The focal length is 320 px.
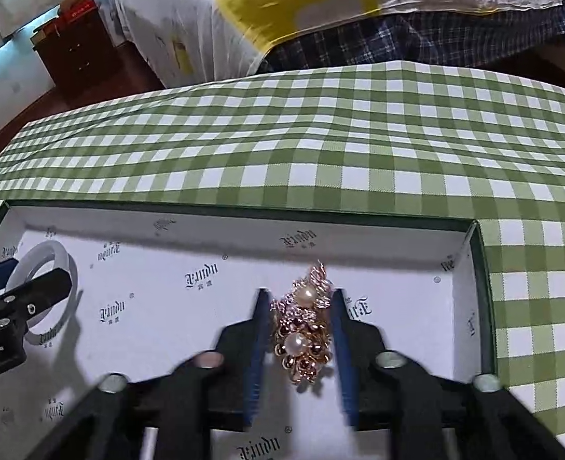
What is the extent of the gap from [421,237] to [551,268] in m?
0.085

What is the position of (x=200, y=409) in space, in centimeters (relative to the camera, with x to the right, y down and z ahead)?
(-1.9, 4.0, 6.1)

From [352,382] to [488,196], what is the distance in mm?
135

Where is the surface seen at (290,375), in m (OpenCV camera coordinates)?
(0.003, 0.059, 0.122)

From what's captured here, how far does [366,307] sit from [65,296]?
0.550ft

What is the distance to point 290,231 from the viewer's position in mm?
144

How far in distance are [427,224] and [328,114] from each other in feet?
0.500

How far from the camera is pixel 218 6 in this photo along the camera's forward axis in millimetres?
285

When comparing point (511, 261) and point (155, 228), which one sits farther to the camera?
point (155, 228)

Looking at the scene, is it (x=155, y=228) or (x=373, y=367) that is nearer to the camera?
(x=373, y=367)

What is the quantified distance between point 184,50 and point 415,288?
1.735 feet

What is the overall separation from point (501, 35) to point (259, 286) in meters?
0.797

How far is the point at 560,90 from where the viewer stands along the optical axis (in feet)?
0.721

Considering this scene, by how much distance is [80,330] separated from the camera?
0.513 feet

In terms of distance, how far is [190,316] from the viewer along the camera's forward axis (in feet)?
0.496

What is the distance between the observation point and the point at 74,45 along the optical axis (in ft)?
4.516

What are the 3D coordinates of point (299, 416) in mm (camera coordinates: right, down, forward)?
(6, 78, 117)

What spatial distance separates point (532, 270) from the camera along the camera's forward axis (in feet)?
0.418

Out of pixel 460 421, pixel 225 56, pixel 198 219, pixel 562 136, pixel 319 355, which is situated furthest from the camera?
pixel 225 56

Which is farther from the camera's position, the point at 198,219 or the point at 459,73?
the point at 459,73

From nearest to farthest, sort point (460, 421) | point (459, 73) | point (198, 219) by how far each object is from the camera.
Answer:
point (460, 421) → point (198, 219) → point (459, 73)

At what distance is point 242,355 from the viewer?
0.271 ft

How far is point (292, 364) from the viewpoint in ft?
0.394
